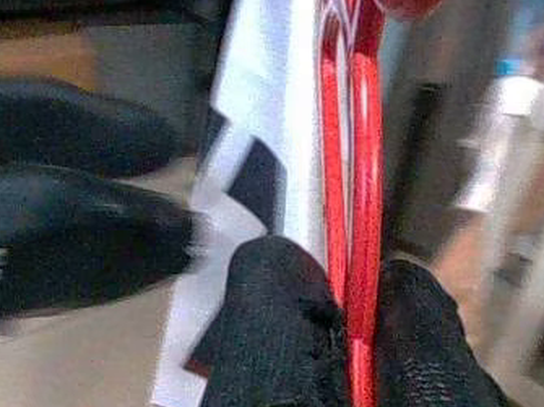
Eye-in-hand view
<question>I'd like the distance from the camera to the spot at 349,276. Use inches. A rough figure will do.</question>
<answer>3 in</answer>
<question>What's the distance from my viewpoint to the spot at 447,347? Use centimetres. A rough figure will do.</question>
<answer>7 cm</answer>
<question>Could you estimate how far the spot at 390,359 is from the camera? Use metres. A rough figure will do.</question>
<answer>0.07 m</answer>
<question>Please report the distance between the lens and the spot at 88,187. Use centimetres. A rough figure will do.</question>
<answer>11 cm</answer>
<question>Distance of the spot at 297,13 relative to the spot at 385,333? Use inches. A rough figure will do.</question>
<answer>4 in</answer>
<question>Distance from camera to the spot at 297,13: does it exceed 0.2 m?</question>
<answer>no</answer>
